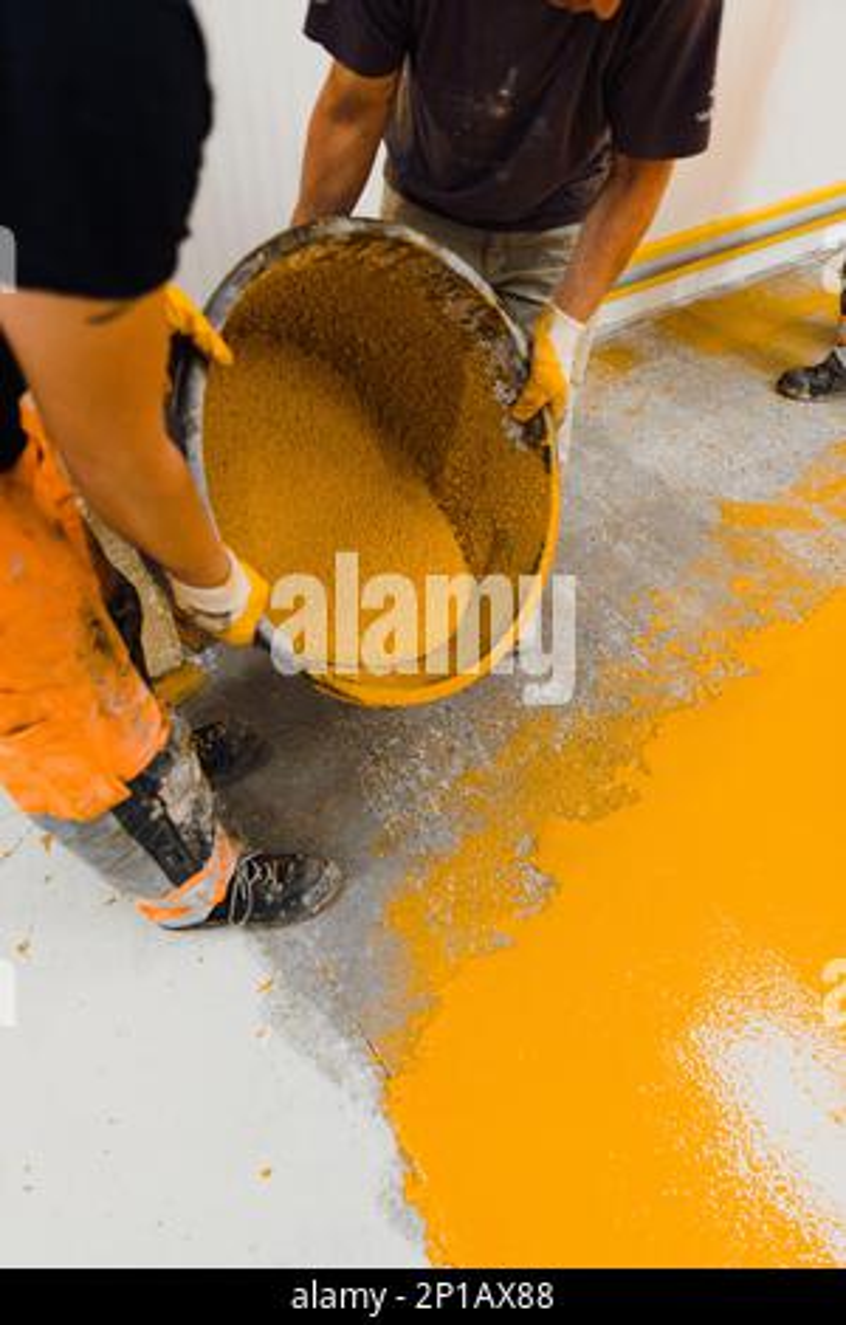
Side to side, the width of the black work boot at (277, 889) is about 10 cm.
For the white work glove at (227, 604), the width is 10 cm.
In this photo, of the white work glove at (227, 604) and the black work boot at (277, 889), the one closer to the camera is the white work glove.
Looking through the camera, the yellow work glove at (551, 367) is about 134 cm away.
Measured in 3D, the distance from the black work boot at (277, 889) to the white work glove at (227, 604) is 49 cm.
